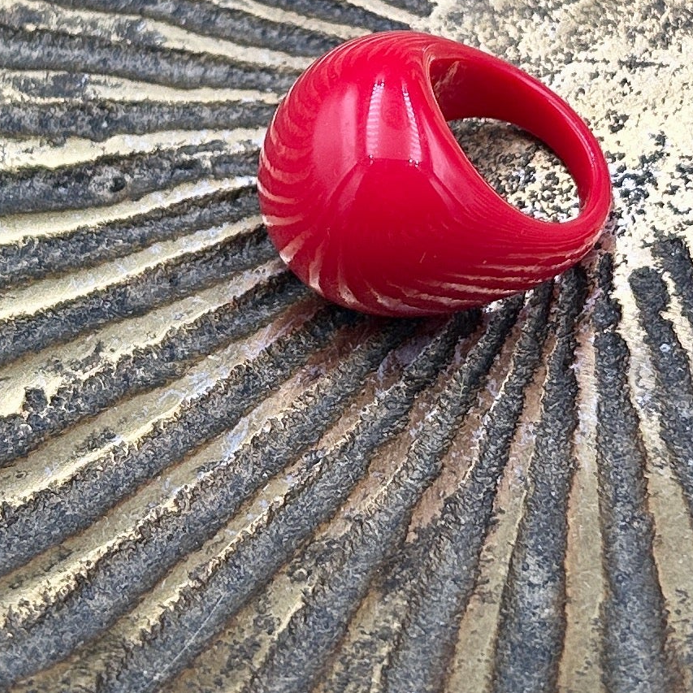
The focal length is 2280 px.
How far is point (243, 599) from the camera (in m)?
0.19
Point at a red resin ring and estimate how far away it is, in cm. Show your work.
Pixel: (418, 179)
Edges: (263, 153), (608, 210)
Apparent span = sqrt((608 - 263)^2 + (210 - 153)^2) = 350 px
Physical span ≈ 3.0 cm
Distance from the camera = focal length * physical span / apparent span = 2280 * 3.0 / 350 = 19.5 cm
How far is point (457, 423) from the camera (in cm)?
19.9
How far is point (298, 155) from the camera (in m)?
0.20
